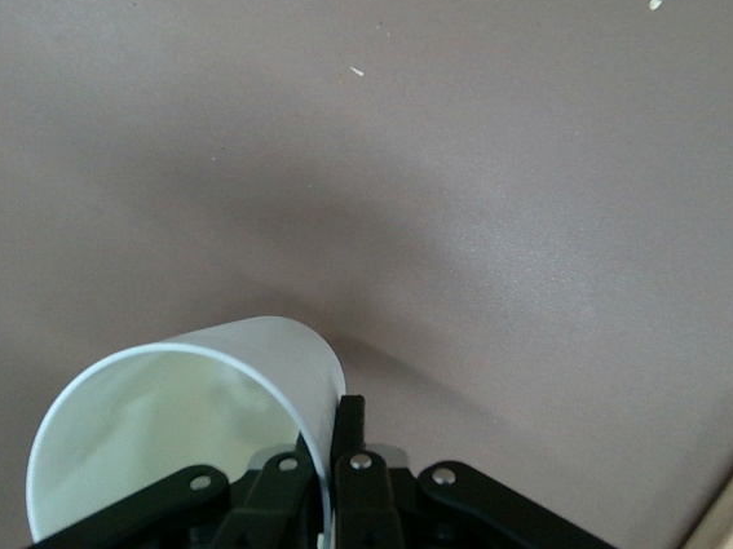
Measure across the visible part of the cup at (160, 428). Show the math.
Real size ≈ 7.6 cm
Endpoints: (39, 428), (333, 429)
Apparent size = √((333 - 39)² + (429 - 428)²) = 294 px
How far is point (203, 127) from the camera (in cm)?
21.9
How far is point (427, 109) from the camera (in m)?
0.213
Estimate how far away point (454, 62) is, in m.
0.212
